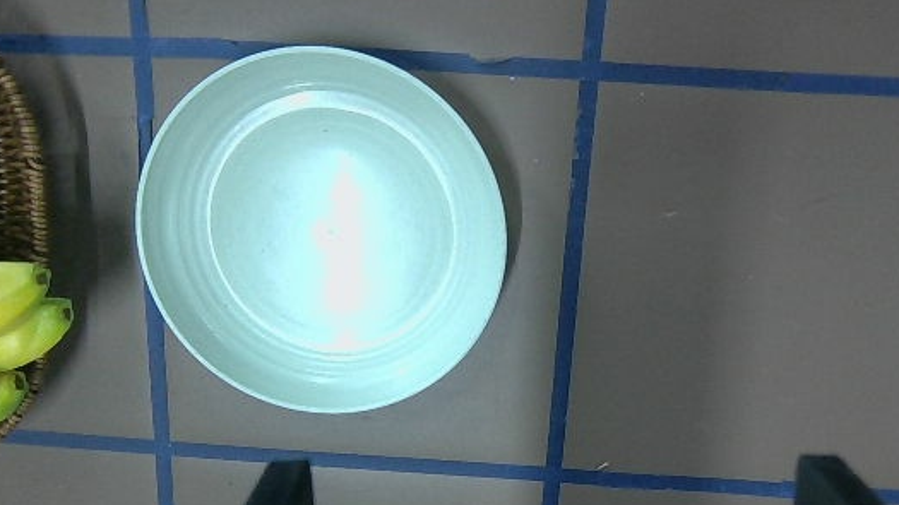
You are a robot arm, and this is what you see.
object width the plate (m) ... 0.196
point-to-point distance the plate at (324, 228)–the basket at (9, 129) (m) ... 0.172
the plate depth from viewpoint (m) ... 0.440
